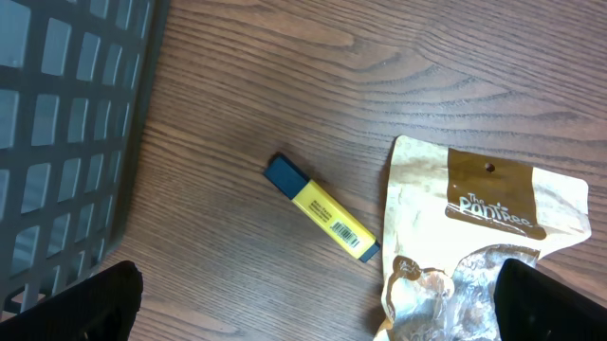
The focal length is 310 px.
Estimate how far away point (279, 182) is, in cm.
25.3
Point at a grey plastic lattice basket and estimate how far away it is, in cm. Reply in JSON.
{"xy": [81, 44], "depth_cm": 16.0}
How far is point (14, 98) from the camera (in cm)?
13.1
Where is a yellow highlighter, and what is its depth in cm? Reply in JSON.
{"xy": [285, 175], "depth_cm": 25.2}
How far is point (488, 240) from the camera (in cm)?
22.7
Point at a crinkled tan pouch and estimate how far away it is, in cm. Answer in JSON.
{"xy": [484, 209], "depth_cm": 22.5}
